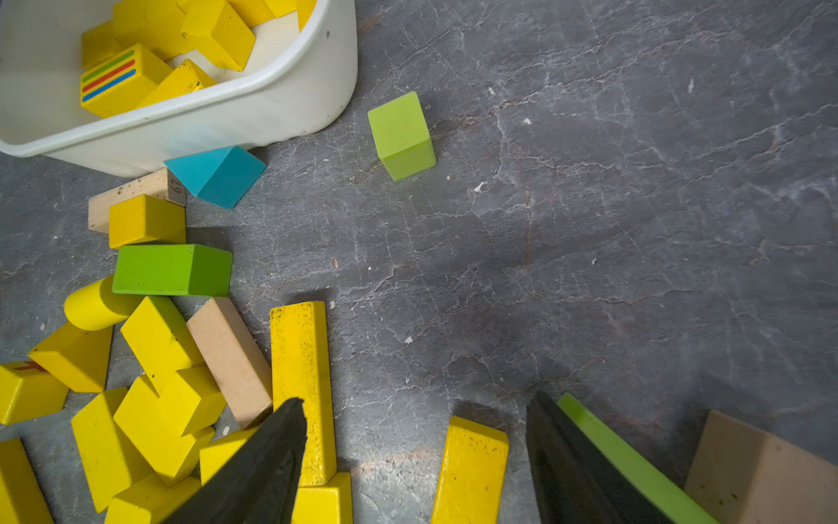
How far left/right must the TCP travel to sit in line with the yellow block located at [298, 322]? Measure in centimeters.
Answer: That's 6.8 centimeters to the left.
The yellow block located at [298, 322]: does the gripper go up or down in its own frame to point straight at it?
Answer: Shift down.
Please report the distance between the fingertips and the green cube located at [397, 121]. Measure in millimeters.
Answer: 138 millimeters from the fingertips.
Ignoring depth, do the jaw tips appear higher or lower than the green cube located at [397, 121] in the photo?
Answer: The jaw tips are lower in the photo.
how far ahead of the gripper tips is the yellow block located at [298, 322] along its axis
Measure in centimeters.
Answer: It's 7.4 centimeters.
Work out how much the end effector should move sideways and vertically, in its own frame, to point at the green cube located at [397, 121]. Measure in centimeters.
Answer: Move the gripper 1.0 centimeters to the left and 7.6 centimeters up.
